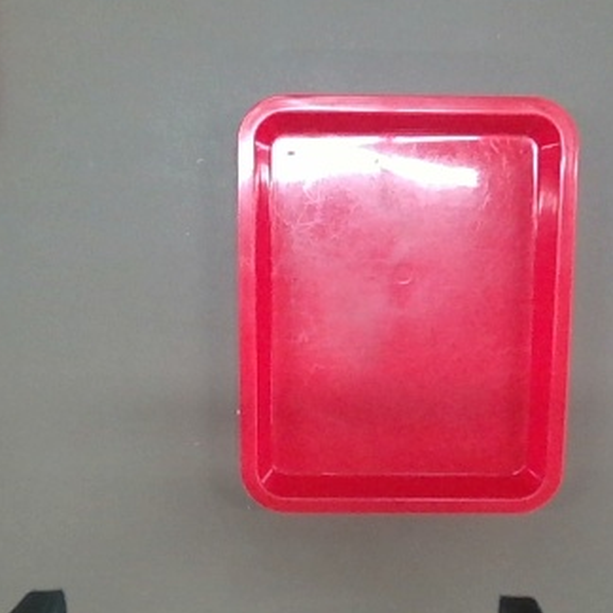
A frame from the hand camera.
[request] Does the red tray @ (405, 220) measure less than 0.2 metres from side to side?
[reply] No.
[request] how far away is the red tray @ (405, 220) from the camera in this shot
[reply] 59.7 centimetres.
